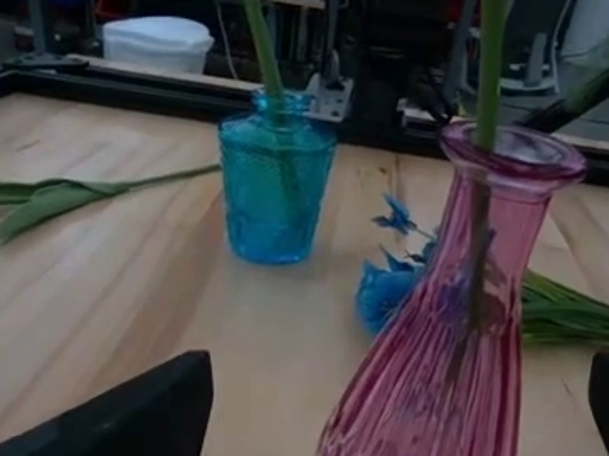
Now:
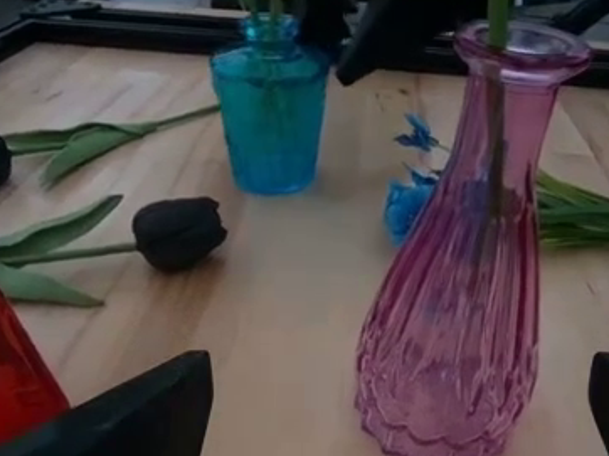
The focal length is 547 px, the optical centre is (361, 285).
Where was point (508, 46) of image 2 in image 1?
[497, 149]
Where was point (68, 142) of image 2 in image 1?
[31, 196]
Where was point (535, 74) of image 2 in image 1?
[527, 184]
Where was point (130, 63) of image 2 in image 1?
[110, 121]
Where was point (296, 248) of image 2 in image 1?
[261, 327]
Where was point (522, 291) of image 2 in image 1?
[501, 407]
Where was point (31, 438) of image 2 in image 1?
on the gripper
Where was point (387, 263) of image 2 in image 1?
[358, 357]
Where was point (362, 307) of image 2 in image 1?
[326, 398]
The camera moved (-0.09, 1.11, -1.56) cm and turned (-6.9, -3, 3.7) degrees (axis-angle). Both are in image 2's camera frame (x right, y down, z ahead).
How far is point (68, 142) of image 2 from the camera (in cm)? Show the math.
Same point in image 1: (31, 196)
Lens distortion: small
Without the rotation = (31, 196) rotated by (6.9, 3, -3.7) degrees = (54, 151)
Parallax in x = 54 - 68 = -14 px
Pixels from centre = 54 - 361 = -307 px
Depth = (focal length × move right - pixels from centre × move ahead) / parallax = (547 × (-0.09) - (-307) × (-1.56)) / (-14) = (-49.23 - 478.92) / (-14) = -528.15 / (-14) = 37.7 cm
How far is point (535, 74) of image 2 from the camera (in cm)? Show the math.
Same point in image 1: (527, 184)
Lens distortion: small
Without the rotation = (527, 184) rotated by (6.9, 3, -3.7) degrees = (555, 99)
Parallax in y = 99 - 74 = 25 px
Pixels from centre = 99 - 285 = -186 px
Depth = (focal length × move down - pixels from centre × move ahead) / parallax = (547 × 1.11 - (-186) × (-1.56)) / 25 = (607.17 - 290.16) / 25 = 317.01 / 25 = 12.7 cm
